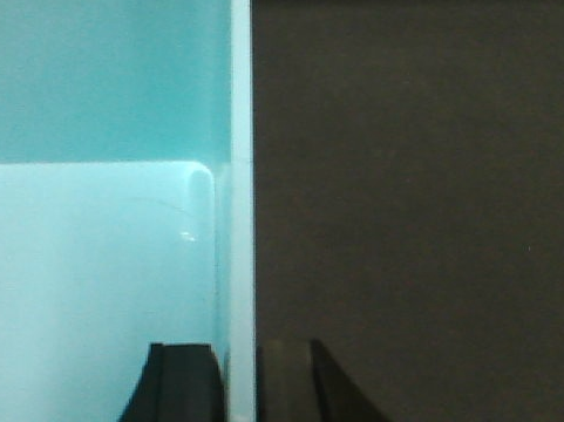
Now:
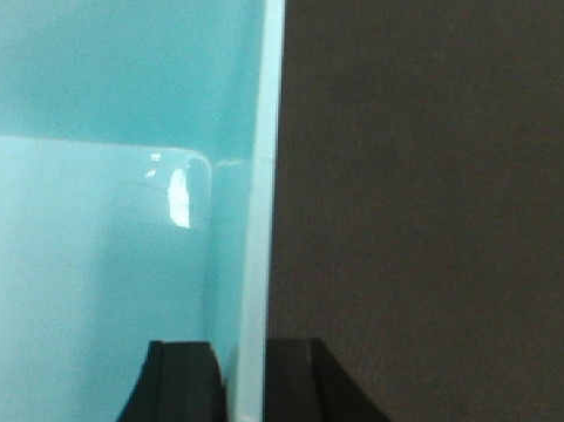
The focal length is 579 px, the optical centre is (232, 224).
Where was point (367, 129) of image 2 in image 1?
[339, 276]
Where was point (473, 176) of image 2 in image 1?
[428, 310]
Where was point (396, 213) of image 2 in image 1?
[368, 345]
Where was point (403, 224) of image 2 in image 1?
[374, 354]
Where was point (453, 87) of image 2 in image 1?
[407, 238]
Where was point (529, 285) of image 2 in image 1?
[483, 400]
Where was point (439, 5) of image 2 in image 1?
[391, 173]
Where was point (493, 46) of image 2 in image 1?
[437, 203]
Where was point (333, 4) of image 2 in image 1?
[307, 178]
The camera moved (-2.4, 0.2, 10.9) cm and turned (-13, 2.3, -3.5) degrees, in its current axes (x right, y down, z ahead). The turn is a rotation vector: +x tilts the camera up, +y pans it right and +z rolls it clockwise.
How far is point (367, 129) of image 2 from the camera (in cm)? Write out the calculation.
In image 1: (339, 276)
Lens distortion: small
With the camera's turn undone = (339, 276) rotated by (13, -2.3, 3.5) degrees = (316, 150)
Shift in x = 316 - 367 = -51 px
Pixels from centre = 316 - 232 = 84 px
Depth = (focal length * move right - pixels from centre * move ahead) / shift = (579 * (-2.4) - 84 * 10.9) / (-51) = (-1389.6 - 915.6) / (-51) = -2305.2 / (-51) = 45.2 cm
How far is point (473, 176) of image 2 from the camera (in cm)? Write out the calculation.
In image 1: (428, 310)
Lens distortion: small
With the camera's turn undone = (428, 310) rotated by (13, -2.3, 3.5) degrees = (399, 189)
Shift in x = 399 - 473 = -74 px
Pixels from centre = 399 - 232 = 167 px
Depth = (focal length * move right - pixels from centre * move ahead) / shift = (579 * (-2.4) - 167 * 10.9) / (-74) = (-1389.6 - 1820.3) / (-74) = -3209.9 / (-74) = 43.4 cm
